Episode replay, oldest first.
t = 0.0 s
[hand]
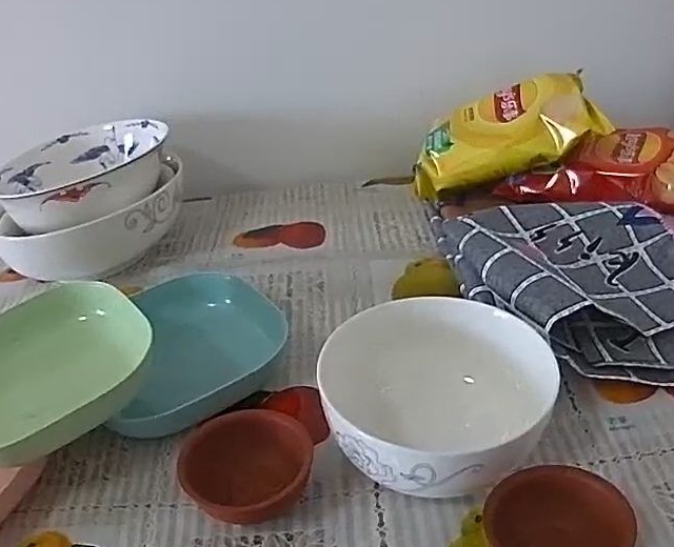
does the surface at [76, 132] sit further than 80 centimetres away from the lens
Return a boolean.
False
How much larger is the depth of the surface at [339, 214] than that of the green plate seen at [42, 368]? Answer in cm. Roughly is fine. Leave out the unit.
23
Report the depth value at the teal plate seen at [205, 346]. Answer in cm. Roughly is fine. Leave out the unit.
44
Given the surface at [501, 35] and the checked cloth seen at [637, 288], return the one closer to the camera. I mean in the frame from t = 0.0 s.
checked cloth seen at [637, 288]
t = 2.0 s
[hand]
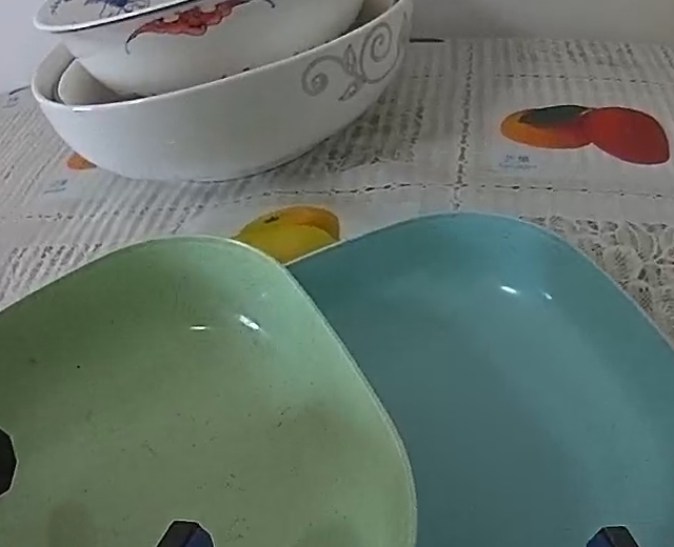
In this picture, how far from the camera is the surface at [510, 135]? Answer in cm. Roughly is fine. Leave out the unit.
30
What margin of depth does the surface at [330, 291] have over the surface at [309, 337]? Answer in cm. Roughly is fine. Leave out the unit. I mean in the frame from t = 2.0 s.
6
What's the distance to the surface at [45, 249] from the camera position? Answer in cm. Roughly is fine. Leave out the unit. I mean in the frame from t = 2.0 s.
30
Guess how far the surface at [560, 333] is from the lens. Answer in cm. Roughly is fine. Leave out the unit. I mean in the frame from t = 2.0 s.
20
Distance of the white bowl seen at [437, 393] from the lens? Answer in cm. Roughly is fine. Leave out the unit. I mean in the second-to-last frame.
36
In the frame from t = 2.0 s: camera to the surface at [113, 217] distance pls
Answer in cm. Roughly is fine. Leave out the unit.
31
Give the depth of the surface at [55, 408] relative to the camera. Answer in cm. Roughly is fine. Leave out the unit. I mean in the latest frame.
18
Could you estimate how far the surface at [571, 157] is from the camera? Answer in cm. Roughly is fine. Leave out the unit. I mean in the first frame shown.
57
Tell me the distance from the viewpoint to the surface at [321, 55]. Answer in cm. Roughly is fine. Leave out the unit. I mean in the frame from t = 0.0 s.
64
